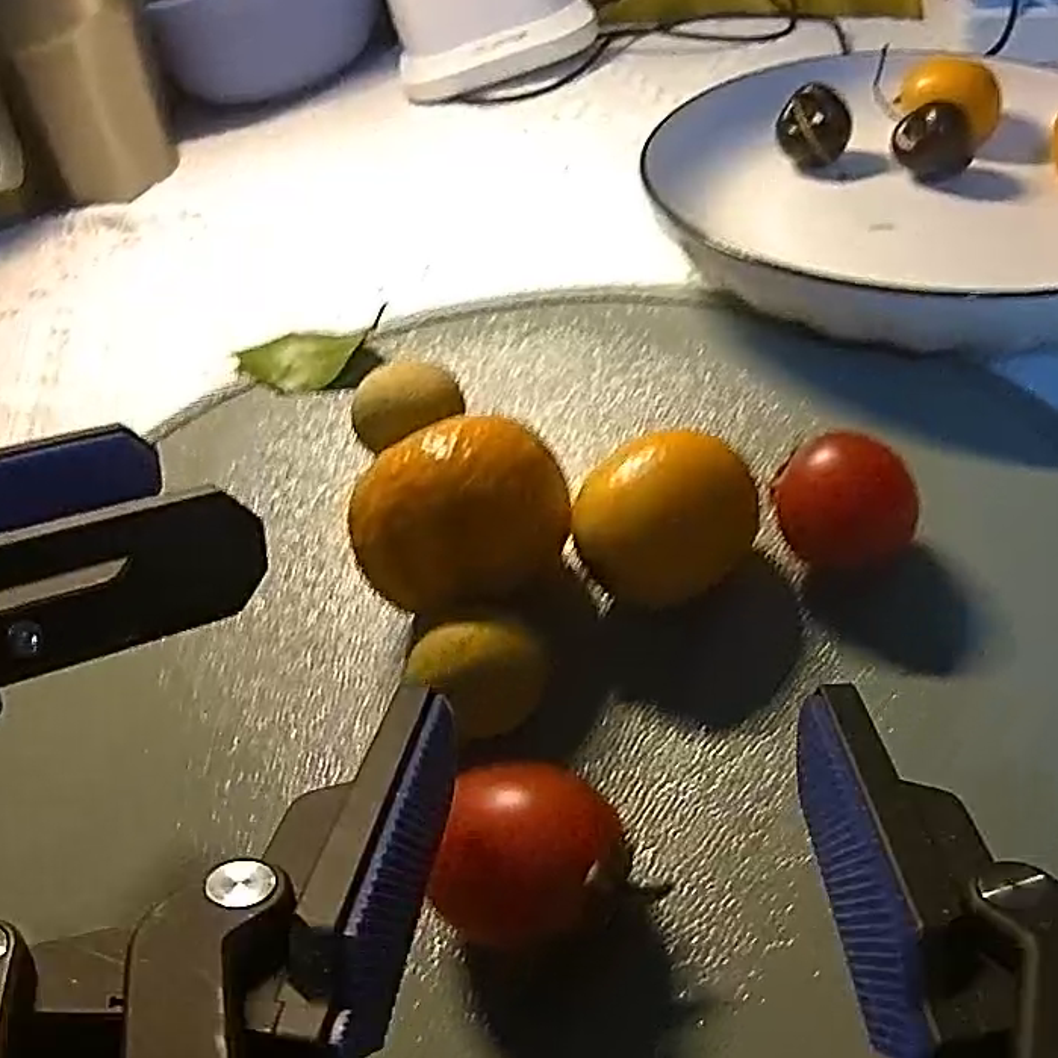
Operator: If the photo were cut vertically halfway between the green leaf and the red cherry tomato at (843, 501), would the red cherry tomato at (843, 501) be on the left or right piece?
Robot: right
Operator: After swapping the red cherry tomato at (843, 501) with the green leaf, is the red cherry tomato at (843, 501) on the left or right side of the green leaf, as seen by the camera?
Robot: left
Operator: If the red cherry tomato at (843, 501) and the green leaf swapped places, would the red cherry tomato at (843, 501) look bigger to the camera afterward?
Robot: no
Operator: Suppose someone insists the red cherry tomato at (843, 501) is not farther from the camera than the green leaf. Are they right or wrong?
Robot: right
